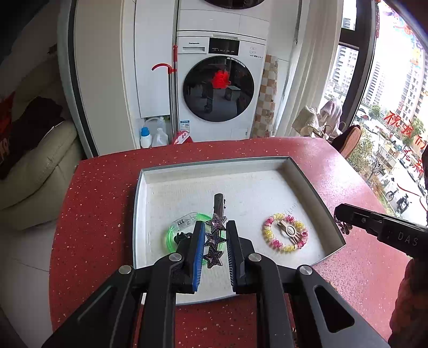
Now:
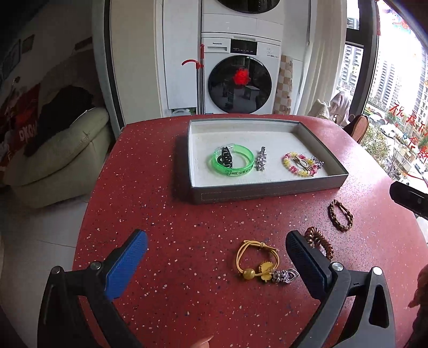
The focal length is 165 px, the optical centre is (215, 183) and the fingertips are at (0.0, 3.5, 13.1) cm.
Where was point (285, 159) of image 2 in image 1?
[266, 228]
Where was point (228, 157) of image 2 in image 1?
[187, 237]
